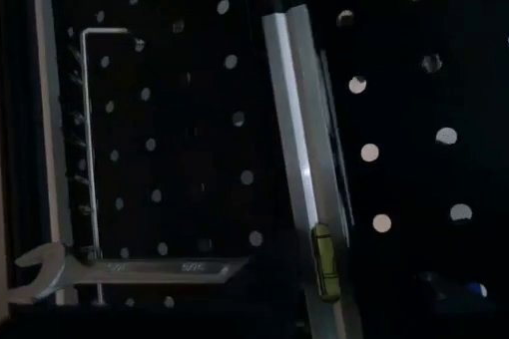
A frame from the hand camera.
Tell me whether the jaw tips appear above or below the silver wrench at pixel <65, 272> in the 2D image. Above.
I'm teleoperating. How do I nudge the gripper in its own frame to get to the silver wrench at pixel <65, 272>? Left by 113 millimeters, down by 35 millimeters, forward by 25 millimeters.
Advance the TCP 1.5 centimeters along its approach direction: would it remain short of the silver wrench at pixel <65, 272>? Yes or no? Yes.
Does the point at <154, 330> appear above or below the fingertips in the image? Below.
